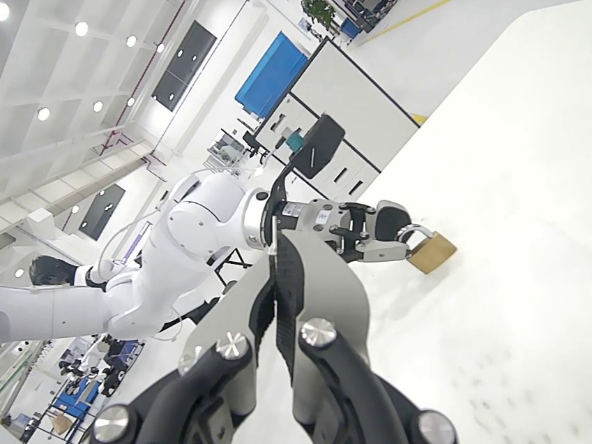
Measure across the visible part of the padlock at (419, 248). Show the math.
Real span ≈ 4.2 cm
Endpoints: (408, 260), (436, 232)
Span in pixels = √((436 - 408)² + (260 - 232)²) = 40 px
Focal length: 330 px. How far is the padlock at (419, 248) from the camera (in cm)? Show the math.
Depth = focal length · real span / span in pixels = 330 · 4.2 / 40 = 34.6 cm
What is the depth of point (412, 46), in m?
3.520
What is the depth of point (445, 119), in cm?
52.9
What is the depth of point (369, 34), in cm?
564.1
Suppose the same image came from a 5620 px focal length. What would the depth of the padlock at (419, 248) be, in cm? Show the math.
Depth = focal length · real span / span in pixels = 5620 · 4.2 / 40 = 590.1 cm
